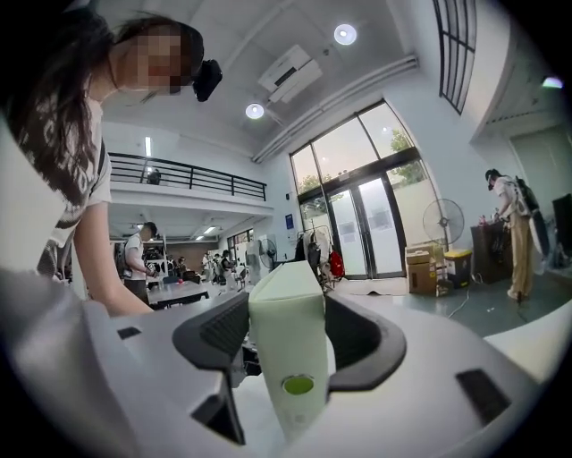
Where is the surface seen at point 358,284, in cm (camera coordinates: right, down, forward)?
(157.9, 127.8, 255.2)

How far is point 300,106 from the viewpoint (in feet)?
11.18

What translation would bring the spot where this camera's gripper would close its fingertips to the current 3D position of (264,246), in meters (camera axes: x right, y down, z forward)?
(-0.653, 0.631, 4.090)

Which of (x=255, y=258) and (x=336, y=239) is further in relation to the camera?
(x=255, y=258)

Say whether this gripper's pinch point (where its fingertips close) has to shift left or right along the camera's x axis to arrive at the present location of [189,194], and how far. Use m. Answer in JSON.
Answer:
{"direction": "left", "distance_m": 2.157}

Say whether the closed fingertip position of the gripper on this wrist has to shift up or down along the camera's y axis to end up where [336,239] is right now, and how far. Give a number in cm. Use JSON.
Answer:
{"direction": "down", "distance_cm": 31.3}

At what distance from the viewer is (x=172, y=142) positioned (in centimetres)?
279.7

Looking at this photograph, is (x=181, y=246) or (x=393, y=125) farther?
(x=181, y=246)

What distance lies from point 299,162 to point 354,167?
6.129 feet

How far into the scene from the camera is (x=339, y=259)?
9.405 feet

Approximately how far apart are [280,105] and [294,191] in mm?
2863

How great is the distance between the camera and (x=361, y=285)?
2.42m

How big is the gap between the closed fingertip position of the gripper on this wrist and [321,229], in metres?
3.36

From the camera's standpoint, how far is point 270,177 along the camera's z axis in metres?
4.73

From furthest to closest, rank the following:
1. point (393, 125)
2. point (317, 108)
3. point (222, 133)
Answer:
point (222, 133) → point (317, 108) → point (393, 125)

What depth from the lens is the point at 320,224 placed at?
3652 millimetres

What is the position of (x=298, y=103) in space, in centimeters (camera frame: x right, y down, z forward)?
(38.8, -383.0, 335.7)

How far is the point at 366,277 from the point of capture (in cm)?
268.8

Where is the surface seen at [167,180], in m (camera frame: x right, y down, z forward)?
(-2.856, -1.080, 2.531)

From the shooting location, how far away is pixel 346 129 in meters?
3.08

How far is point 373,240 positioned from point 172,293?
11.760 feet

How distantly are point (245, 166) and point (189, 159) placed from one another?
1906mm

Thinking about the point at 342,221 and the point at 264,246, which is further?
the point at 264,246

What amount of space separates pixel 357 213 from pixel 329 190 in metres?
0.97

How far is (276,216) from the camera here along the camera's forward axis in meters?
4.43

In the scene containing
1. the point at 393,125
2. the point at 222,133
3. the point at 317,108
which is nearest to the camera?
the point at 393,125

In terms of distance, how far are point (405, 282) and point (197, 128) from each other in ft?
21.58
